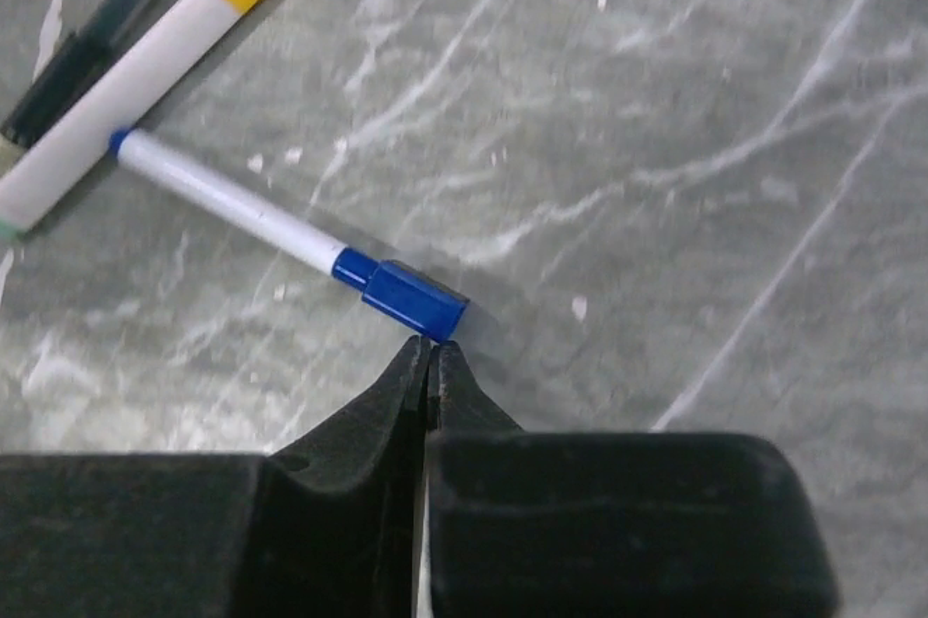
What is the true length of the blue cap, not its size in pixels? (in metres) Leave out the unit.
0.035
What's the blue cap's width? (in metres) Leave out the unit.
0.012
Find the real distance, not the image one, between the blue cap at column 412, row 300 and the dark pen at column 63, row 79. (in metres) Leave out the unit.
0.113
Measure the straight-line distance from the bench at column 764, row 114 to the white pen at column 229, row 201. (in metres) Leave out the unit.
0.135
